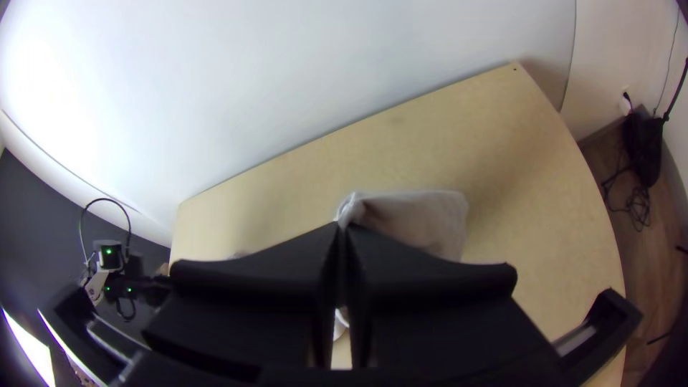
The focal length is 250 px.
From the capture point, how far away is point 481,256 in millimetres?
298

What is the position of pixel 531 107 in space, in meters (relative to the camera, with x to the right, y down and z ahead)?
(0.349, -0.105, 0.349)

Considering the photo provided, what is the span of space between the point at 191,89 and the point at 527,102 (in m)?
0.69

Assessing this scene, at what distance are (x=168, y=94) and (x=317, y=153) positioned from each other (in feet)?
1.28

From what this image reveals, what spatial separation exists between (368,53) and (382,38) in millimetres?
42

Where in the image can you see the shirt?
[423, 218]

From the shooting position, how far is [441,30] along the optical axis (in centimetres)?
40.2

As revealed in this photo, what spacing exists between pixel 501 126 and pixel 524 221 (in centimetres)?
17.4

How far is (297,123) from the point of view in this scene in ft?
1.92

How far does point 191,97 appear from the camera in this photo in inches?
18.59

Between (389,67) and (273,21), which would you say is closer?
(273,21)

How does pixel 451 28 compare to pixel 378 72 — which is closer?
pixel 451 28

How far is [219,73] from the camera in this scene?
43.7cm

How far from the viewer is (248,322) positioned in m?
0.03

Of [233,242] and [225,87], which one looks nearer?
[225,87]

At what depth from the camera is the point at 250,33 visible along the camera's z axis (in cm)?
38.0

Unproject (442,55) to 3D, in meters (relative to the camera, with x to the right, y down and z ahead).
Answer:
(0.209, -0.227, 0.451)

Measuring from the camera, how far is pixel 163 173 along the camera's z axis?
0.69m
